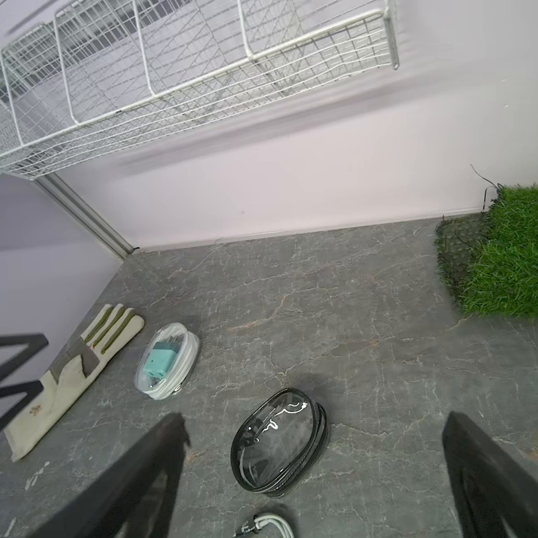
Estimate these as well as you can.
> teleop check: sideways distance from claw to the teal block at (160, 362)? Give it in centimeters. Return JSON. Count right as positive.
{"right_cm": -22.9}
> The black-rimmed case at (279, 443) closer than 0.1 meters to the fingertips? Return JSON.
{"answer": false}
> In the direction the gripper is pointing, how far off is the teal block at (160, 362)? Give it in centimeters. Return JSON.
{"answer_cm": 27.6}
